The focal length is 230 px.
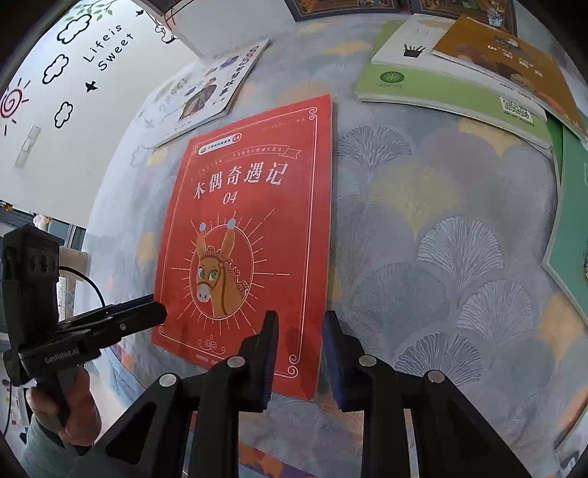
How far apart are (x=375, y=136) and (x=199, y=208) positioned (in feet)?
0.509

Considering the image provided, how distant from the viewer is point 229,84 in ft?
0.755

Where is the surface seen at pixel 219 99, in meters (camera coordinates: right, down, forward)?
(-0.094, -0.200, 0.222)

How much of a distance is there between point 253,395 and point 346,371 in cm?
3.4

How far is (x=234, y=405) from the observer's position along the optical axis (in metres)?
0.061

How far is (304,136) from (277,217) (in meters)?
0.069

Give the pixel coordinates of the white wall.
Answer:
[74, 121]

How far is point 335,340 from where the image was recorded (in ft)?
0.301

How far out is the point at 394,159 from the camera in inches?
5.01

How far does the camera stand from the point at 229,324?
5.89 inches

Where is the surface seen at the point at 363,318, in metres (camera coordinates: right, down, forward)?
(0.038, 0.033, 0.119)

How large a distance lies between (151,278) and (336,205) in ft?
0.639

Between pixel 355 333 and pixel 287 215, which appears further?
pixel 287 215

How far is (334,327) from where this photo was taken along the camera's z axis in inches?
3.97

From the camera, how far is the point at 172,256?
191 millimetres

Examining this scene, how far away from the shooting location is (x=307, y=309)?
0.425 ft

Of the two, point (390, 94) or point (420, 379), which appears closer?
point (420, 379)

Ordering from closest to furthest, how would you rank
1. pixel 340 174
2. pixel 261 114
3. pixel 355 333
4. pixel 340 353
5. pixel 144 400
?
pixel 144 400 < pixel 340 353 < pixel 355 333 < pixel 340 174 < pixel 261 114
